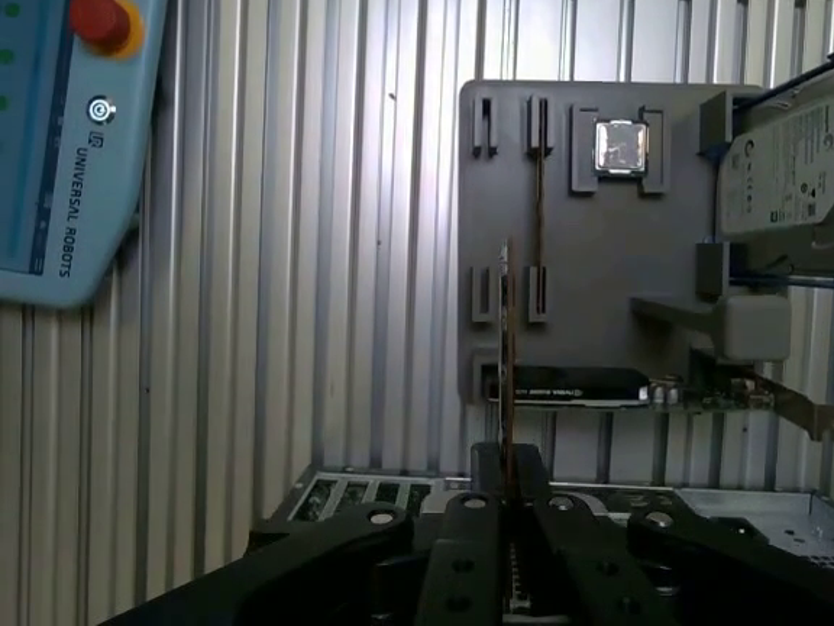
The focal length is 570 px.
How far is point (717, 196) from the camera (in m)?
0.37
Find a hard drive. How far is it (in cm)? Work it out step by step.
Location: (818, 165)
Opposite edges: (817, 78), (819, 275)
Size in the image = √((819 - 817)² + (275 - 78)²) = 197 px
Physical size ≈ 9.7 cm
Depth = focal length · physical size / size in the image = 570 · 9.7 / 197 = 28.1 cm
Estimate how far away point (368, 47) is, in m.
0.38
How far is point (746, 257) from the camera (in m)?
0.34
